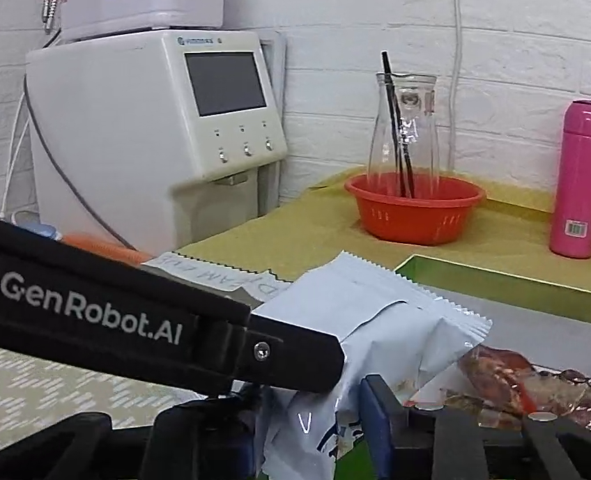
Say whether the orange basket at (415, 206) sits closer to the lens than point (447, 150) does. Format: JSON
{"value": true}
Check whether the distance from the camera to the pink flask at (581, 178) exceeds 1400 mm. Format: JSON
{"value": false}
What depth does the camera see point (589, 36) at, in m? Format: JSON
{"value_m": 0.583}
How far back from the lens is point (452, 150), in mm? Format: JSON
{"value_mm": 737}
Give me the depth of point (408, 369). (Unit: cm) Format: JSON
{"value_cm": 14.3}
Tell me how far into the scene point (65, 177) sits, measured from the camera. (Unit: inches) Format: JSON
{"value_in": 34.1}
